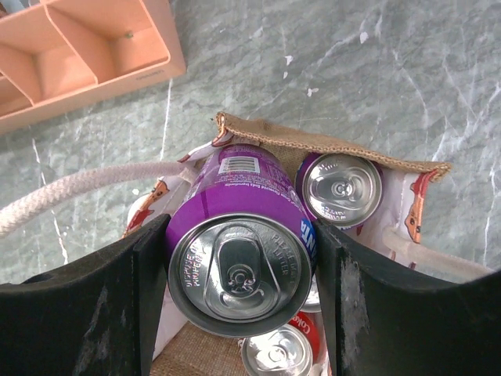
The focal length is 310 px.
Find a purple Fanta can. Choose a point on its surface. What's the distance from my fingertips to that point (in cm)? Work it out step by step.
Where the fingertips would meet: pixel (250, 220), depth ≈ 14.9 cm
Purple Fanta can: pixel (240, 234), depth ≈ 11.2 cm
Ahead = object depth − fingertip depth = 11.2 − 14.9 = -3.7 cm
Right of the fingertips ≈ -0.3 cm
Down from the fingertips ≈ 0.1 cm
Total distance = √(ahead² + right² + down²) = √((-3.7)² + (-0.3)² + 0.1²) = 3.7 cm
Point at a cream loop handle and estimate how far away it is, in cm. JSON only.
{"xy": [18, 213], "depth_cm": 12.2}
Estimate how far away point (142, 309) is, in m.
0.098
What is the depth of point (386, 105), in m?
0.311
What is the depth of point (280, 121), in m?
0.328
